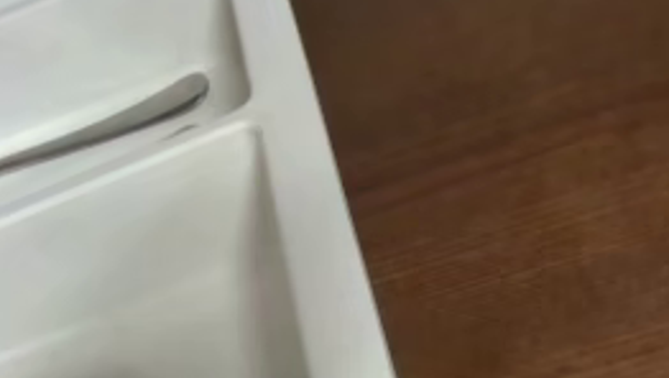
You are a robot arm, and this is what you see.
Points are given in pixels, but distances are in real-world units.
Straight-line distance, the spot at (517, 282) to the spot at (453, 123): 6.7 cm.
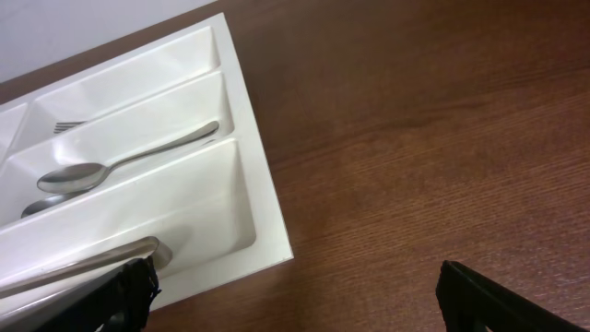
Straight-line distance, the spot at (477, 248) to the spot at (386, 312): 7.1 cm.
